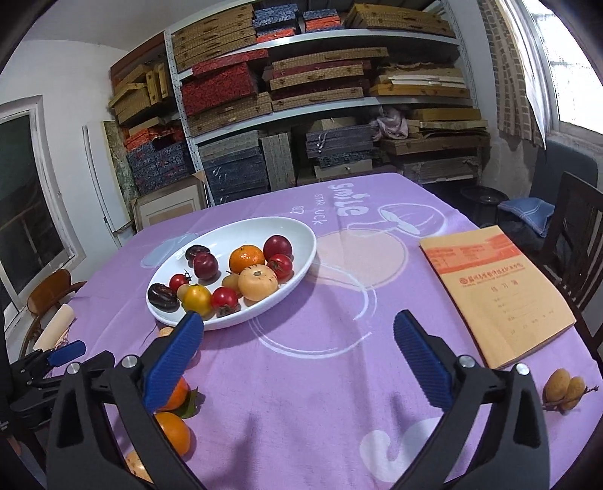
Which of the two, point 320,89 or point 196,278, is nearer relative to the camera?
point 196,278

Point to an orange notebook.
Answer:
(498, 294)

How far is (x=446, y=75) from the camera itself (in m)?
0.914

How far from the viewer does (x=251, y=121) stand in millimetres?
1190

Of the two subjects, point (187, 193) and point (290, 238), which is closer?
point (290, 238)

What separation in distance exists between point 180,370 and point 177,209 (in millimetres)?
1499

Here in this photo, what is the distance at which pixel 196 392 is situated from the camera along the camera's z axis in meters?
0.171

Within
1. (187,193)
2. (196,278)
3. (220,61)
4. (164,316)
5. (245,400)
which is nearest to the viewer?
(245,400)

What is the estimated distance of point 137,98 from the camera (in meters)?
1.092

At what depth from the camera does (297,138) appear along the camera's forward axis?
1.354 metres

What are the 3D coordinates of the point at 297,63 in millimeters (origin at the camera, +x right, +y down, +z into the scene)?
(0, -1096, 1050)

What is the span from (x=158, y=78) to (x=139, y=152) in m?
0.571

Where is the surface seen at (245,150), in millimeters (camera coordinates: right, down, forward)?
(-317, -591, 1291)

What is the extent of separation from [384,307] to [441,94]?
1.450m

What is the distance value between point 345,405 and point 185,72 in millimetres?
1655

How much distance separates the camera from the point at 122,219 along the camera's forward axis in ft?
4.353

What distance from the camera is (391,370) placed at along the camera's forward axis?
16.1 cm

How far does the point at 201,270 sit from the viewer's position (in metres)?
0.304
